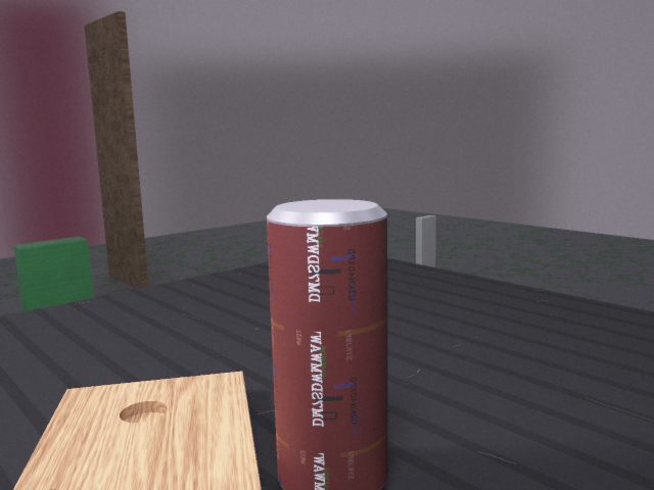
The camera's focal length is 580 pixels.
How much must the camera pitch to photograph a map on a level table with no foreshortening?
79 degrees
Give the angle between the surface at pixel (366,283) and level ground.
90 degrees
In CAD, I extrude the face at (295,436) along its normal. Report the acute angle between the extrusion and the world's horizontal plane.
0 degrees
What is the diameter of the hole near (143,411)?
2.6 cm
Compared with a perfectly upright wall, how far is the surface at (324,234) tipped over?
0 degrees
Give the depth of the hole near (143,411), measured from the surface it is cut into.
0.7 cm
